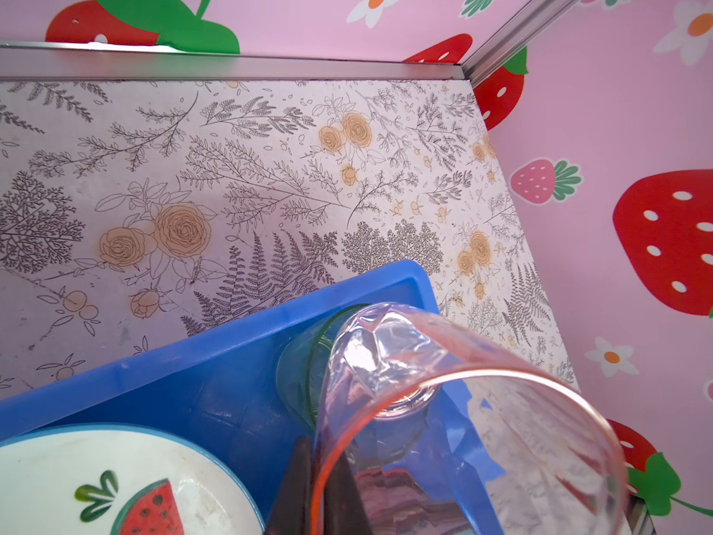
Who's closer to the camera, the spot at (385, 158) or the spot at (631, 28)?
[a] the spot at (385, 158) [b] the spot at (631, 28)
-> a
Depth estimate for the spot at (497, 174), please.
[a] 34.8 cm [b] 49.2 cm
-> b
For the spot at (107, 247) and the spot at (292, 310), how much farther from the camera is the first?
[a] 6.0 cm [b] 3.5 cm [c] 10.4 cm [d] 17.8 cm
-> b
Find the distance between the spot at (7, 43) and the camera.
[a] 18.6 cm [b] 10.6 cm [c] 3.5 cm [d] 6.1 cm
-> a
Depth of the spot at (8, 207) from the viewer?
[a] 16.0 cm [b] 10.5 cm
-> a
Measure the straight-line distance from the spot at (385, 158) to the spot at (107, 247).
[a] 28.4 cm [b] 13.7 cm [c] 58.9 cm [d] 122.0 cm
-> a
